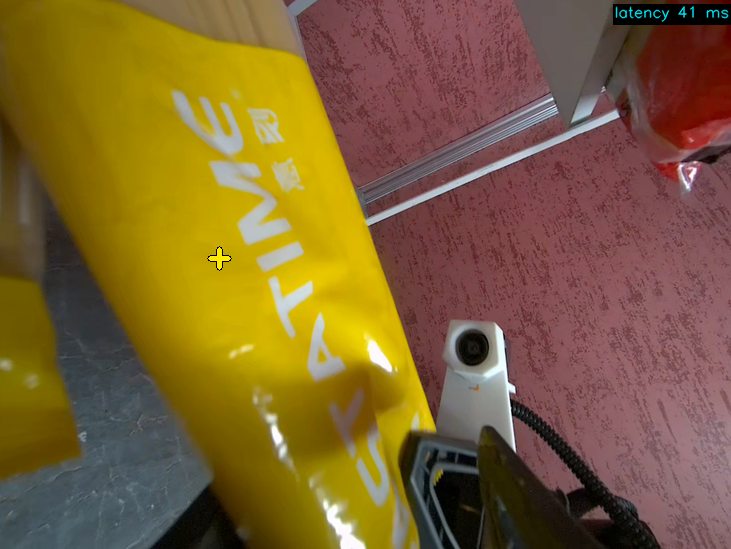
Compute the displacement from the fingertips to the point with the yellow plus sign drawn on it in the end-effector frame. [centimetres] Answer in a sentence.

The gripper-frame move from the fingertips to the point with the yellow plus sign drawn on it is 3.2 centimetres left, 5.9 centimetres up and 0.1 centimetres back.

